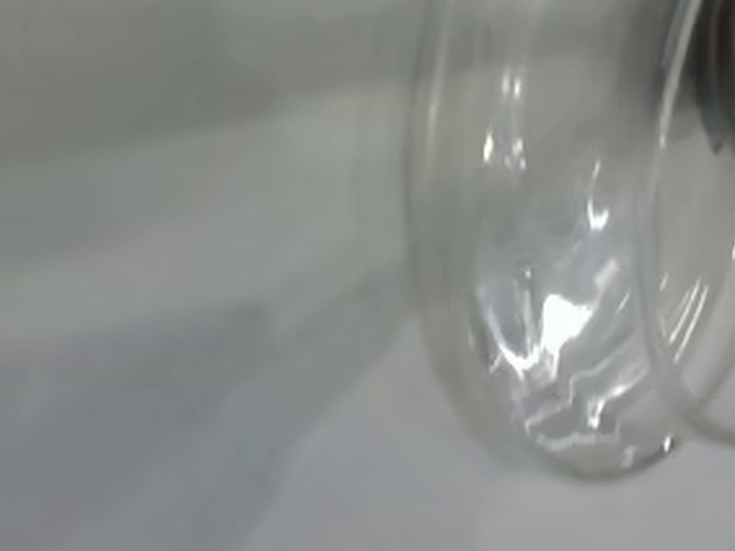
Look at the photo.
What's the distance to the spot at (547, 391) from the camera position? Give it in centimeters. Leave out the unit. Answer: 21.5
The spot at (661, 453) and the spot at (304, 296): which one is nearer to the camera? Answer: spot at (304, 296)
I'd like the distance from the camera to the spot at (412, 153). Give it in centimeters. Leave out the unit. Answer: 18.2
